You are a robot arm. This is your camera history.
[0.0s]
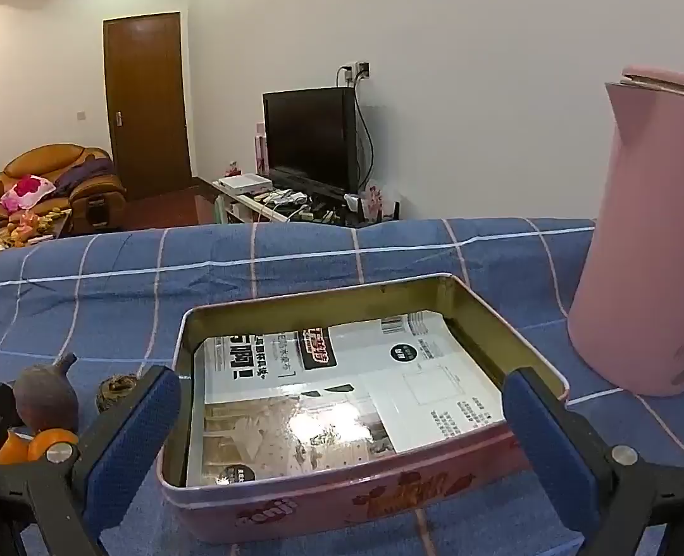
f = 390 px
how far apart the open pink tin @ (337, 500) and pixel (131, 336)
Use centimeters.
23.2 centimeters.
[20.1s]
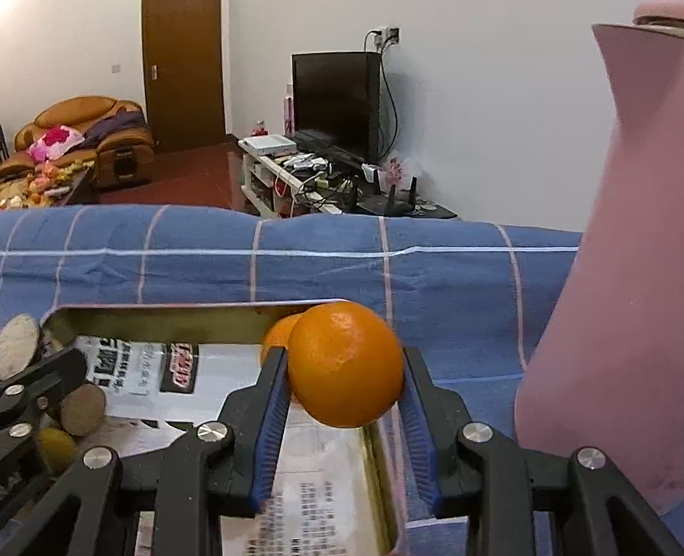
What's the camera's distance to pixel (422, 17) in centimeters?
118.1 centimeters.
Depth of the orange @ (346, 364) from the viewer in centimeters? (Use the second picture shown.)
10.1 centimeters.
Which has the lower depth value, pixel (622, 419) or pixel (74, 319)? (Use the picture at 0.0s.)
Pixel (622, 419).
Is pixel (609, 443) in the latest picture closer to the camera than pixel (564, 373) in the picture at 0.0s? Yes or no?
Yes.
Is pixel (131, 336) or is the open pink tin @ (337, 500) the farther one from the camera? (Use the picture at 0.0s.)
Pixel (131, 336).
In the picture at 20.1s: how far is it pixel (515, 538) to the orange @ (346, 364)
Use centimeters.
6.3 centimeters.
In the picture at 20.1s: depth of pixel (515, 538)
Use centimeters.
4.8 centimeters.
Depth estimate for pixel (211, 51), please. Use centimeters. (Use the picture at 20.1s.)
359.9 centimeters.
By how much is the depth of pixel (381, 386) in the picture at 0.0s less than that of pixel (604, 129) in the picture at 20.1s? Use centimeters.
49.5 centimeters.
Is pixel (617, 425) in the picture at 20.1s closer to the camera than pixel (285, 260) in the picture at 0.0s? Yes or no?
Yes.
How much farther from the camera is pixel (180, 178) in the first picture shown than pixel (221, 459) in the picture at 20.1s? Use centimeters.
406.0 centimeters.
